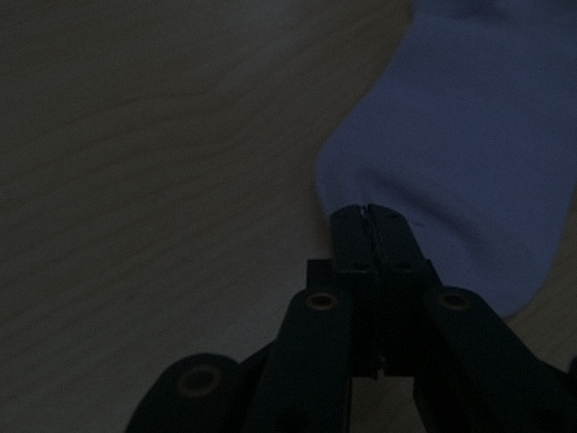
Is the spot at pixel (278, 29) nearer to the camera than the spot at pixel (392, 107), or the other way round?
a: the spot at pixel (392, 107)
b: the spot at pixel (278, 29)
a
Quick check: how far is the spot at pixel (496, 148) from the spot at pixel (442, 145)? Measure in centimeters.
1.9 cm
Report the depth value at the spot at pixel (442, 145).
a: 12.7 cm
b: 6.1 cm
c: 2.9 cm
a
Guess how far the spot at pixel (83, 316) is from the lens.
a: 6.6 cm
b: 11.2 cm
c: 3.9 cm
b
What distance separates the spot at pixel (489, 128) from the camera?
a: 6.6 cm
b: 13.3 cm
b
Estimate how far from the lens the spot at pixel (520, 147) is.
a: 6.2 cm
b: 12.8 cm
b
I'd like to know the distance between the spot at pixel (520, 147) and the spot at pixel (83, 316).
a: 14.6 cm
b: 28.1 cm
a
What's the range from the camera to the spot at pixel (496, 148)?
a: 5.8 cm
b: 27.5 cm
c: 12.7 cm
c
